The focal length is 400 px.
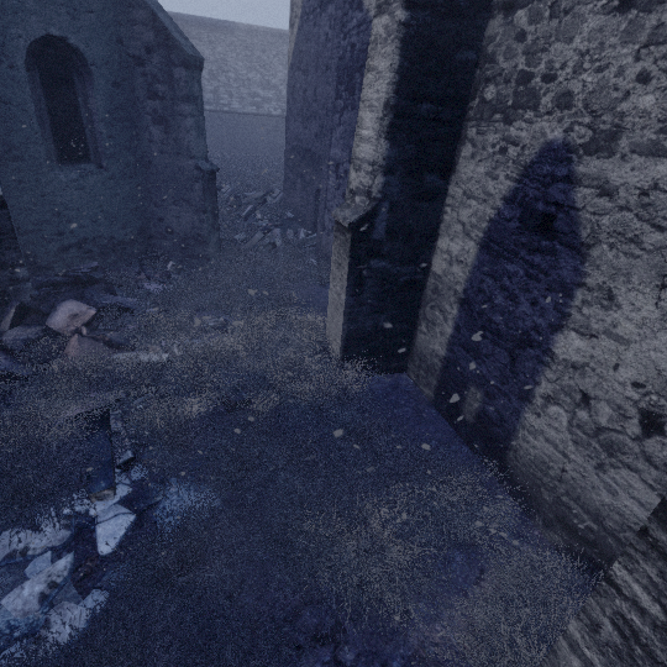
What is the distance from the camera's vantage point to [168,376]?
16.2 feet

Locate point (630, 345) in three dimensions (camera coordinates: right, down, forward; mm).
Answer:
(2193, 84, 3030)

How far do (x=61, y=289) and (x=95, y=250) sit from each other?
5.41 ft

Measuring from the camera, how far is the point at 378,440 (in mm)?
4303

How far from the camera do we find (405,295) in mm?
5444

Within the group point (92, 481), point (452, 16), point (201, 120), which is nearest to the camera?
point (92, 481)

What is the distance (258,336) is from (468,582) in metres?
4.01

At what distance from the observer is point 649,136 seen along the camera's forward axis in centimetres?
280

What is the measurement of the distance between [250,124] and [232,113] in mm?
1472

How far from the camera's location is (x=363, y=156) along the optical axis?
455 cm

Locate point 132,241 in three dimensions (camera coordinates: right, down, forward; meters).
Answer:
(-4.18, -1.92, 8.02)

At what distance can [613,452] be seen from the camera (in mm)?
3225

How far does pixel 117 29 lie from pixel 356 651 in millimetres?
9139

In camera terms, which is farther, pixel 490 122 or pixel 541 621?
pixel 490 122

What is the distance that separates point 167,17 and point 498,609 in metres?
9.41

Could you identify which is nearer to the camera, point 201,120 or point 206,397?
point 206,397

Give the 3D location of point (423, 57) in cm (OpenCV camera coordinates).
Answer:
(89, -277, 399)

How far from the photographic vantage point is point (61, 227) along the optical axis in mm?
6748

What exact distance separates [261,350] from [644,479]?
4.59 m

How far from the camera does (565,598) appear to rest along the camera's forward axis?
301cm

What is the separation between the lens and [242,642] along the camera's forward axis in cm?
273

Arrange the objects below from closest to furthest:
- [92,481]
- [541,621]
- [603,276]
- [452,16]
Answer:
[541,621]
[603,276]
[92,481]
[452,16]

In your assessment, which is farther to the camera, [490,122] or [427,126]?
[427,126]
